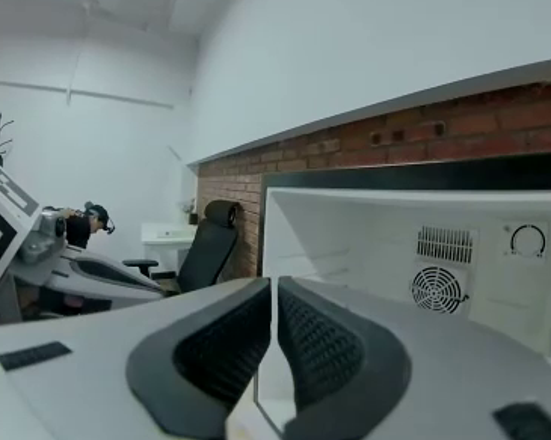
Input: Where along the depth axis is the spot at (326, 83), counting from the camera? [m]
Output: Approx. 0.59 metres
Input: How far away does the spot at (270, 155) sit from the point where this was shot? [m]
Output: Approx. 1.14 metres
Input: Tell me if the spot at (73, 128) is nearer to the camera than 1 metre. Answer yes or no.
Output: No
